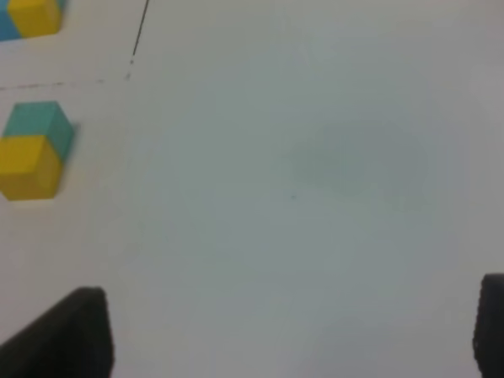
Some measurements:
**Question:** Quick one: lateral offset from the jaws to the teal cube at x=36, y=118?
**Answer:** 16.8 centimetres to the left.

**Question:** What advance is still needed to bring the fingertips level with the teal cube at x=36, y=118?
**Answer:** Approx. 25.4 centimetres.

